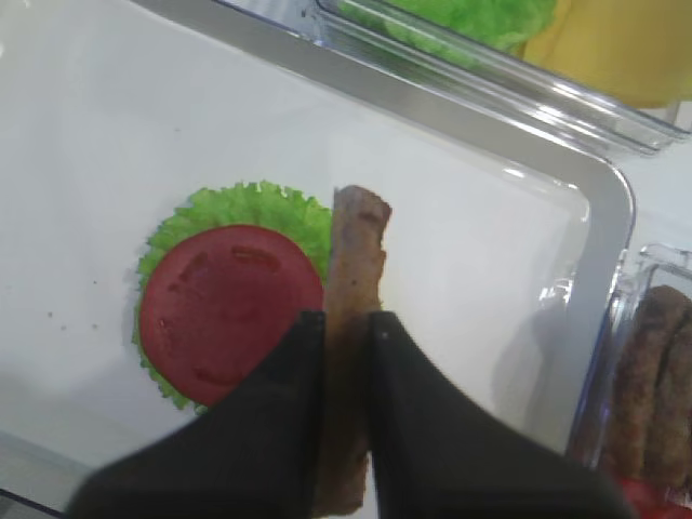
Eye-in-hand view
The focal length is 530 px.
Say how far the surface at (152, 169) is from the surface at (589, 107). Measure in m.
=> 0.220 m
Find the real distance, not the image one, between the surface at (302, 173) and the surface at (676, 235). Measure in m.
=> 0.217 m
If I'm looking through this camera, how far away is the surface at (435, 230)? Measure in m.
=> 0.289 m
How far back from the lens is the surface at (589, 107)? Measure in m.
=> 0.253 m
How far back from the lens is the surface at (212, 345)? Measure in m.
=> 0.236 m
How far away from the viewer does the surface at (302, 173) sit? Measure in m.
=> 0.286 m
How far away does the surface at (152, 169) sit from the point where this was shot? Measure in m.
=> 0.278 m
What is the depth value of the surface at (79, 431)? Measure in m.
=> 0.253 m
